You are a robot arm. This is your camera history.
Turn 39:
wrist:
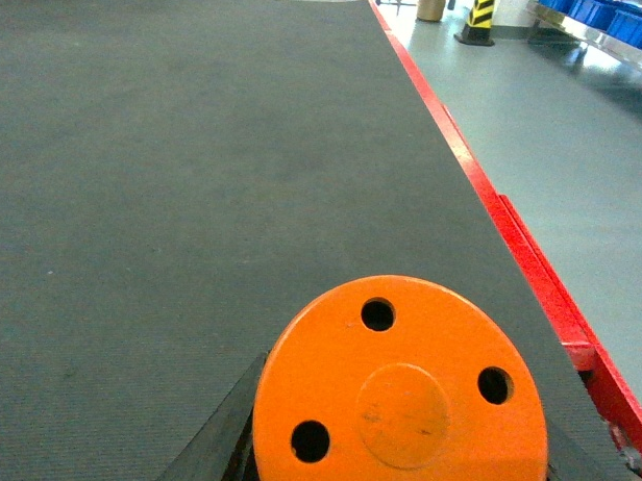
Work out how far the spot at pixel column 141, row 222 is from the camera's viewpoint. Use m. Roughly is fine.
0.42 metres
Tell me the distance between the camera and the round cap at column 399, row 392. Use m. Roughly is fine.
0.06 metres
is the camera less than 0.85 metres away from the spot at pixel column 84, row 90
yes
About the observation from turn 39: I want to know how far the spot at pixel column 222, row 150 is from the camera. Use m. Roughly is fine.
0.55 metres
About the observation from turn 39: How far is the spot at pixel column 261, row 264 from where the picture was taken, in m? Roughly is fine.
0.39 metres
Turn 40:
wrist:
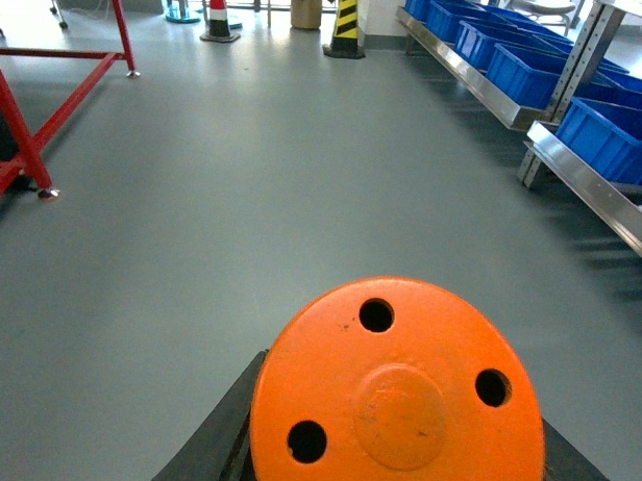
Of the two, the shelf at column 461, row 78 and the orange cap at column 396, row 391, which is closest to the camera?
the orange cap
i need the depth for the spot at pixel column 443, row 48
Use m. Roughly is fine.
2.54 metres
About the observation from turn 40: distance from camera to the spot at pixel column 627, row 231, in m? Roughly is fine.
1.32 metres
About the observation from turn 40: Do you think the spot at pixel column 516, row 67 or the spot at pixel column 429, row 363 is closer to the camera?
the spot at pixel column 429, row 363
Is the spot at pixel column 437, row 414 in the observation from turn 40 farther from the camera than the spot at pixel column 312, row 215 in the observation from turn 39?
no
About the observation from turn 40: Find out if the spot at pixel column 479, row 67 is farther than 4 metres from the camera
no
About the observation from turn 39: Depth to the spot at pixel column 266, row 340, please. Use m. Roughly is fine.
0.32 metres
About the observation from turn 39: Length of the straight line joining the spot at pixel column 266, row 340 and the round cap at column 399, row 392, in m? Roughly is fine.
0.27 metres
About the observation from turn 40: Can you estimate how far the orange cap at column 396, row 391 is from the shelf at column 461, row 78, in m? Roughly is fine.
2.53 metres
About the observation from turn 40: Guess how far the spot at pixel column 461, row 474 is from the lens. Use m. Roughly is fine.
0.06 metres
